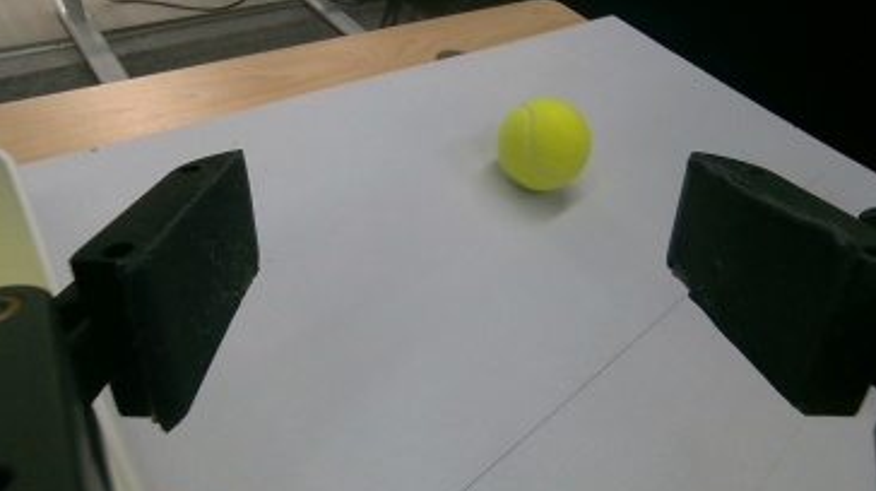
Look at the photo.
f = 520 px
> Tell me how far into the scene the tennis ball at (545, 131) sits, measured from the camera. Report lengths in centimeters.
Approx. 35.1 cm
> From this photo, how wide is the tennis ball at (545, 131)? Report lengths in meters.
Approx. 0.063 m
